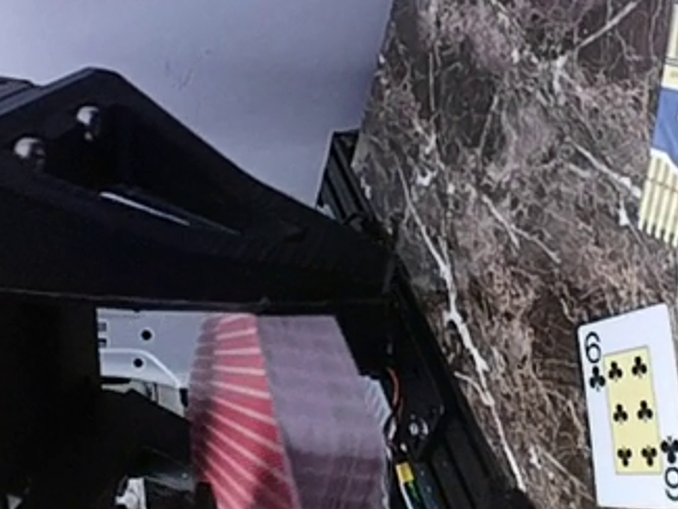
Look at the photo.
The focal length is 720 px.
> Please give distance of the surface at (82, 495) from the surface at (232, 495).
5.8 cm.
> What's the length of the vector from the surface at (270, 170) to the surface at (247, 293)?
57.3 cm.
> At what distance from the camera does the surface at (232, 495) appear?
11.2 cm.
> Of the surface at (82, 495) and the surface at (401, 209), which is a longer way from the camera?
The surface at (401, 209).
